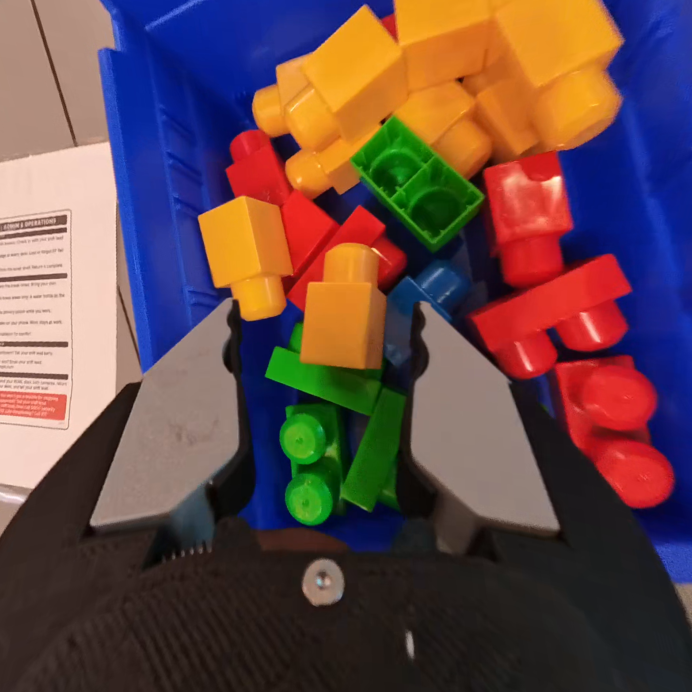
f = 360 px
sensor-to-single-stud yellow block near (341, 323) distance - 15.9 cm
camera-to-green two-stud block near (307, 469) distance - 19.9 cm
the blue bin near (178, 167) depth - 17.1 cm
range the blue block near (431, 291) to the green two-stud block near (307, 469) - 11.7 cm
